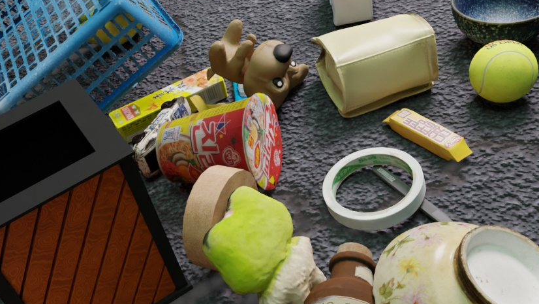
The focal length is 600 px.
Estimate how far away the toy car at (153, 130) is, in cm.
69.3
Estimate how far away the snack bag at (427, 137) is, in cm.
61.9
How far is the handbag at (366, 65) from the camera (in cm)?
69.3
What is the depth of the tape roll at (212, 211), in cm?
54.5
